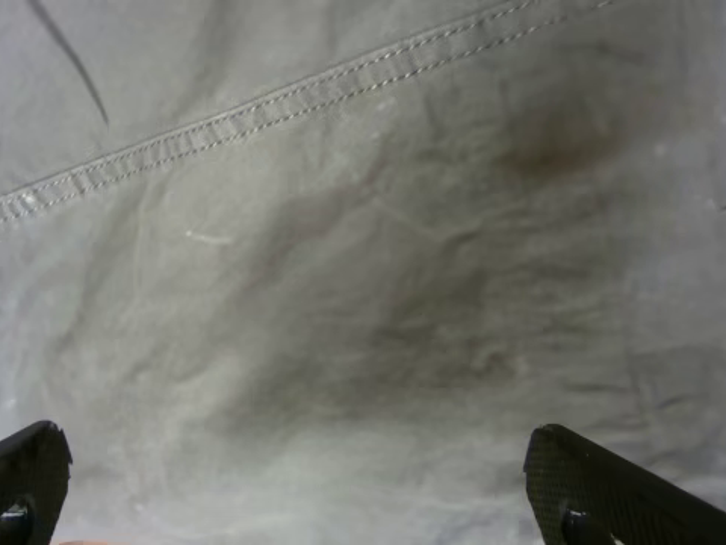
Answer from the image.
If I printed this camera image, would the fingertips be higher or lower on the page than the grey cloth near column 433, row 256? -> lower
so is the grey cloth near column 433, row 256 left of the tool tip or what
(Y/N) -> N
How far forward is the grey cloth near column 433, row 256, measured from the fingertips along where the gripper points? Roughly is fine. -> 9 cm
